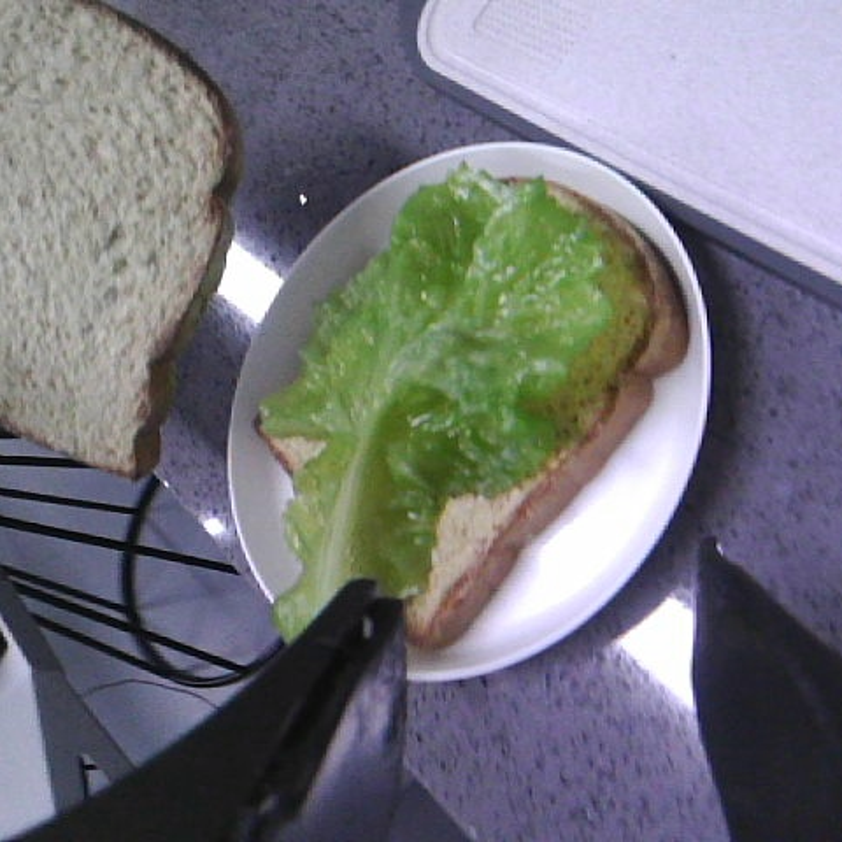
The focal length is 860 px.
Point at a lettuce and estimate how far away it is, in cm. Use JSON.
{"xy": [455, 363], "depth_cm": 25.5}
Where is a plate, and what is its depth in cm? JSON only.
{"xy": [579, 562], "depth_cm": 26.2}
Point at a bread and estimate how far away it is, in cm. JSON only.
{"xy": [104, 139], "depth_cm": 26.4}
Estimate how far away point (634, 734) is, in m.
0.25
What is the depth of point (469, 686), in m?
0.28
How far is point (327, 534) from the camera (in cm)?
26.8
